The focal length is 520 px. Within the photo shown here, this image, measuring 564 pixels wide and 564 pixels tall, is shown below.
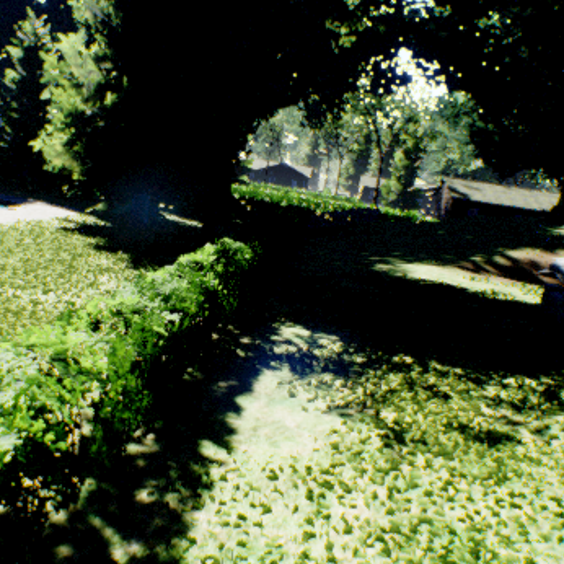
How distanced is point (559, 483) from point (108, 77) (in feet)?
70.4

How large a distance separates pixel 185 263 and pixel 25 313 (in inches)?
148

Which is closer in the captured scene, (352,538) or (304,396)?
(352,538)

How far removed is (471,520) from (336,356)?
19.5ft

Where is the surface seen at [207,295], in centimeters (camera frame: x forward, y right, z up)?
(993, -149, -26)

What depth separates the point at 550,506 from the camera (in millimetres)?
6597

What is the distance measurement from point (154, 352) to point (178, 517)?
2.03 metres

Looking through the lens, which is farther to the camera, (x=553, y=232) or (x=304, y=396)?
(x=553, y=232)

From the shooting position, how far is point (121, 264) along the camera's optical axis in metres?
17.6

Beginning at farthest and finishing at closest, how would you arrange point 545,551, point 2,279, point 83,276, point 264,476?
1. point 83,276
2. point 2,279
3. point 264,476
4. point 545,551

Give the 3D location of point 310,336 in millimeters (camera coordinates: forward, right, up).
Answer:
(13261, 609, -1359)

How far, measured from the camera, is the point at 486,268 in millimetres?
26572

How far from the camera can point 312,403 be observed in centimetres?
907

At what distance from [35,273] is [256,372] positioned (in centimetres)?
794

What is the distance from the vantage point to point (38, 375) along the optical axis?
182 inches

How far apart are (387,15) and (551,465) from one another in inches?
1746

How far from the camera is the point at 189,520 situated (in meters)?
5.49

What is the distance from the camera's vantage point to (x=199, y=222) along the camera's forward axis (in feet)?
114

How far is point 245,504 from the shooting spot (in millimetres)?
5923

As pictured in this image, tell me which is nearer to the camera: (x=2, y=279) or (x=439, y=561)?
(x=439, y=561)

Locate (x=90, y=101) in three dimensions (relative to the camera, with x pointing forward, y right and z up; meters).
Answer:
(24.44, -9.48, 8.84)

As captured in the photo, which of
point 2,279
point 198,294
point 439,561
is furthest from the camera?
point 2,279

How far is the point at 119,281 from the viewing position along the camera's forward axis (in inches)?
601
